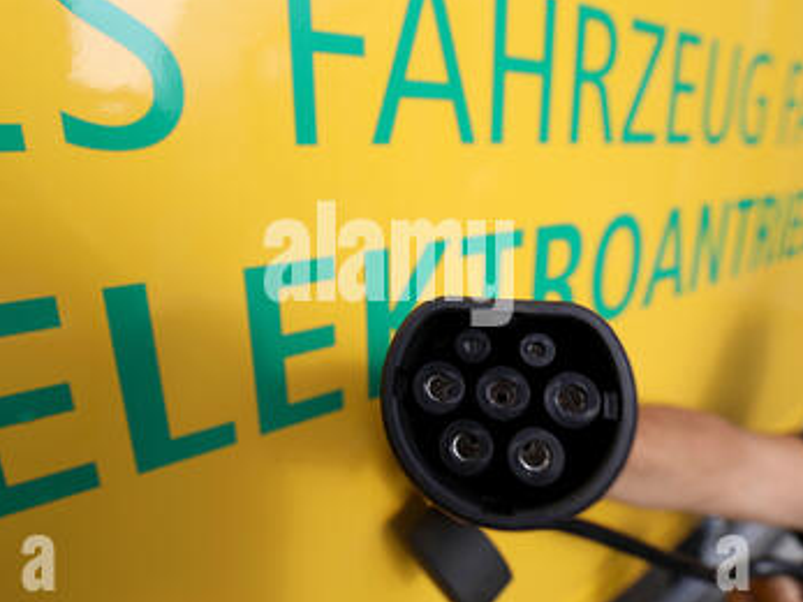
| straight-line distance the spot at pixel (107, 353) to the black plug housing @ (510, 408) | 0.117 m. |
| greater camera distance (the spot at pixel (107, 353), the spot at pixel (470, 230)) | The spot at pixel (470, 230). |
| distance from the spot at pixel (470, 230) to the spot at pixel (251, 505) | 0.130 m. |
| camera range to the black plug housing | 0.164 m. |
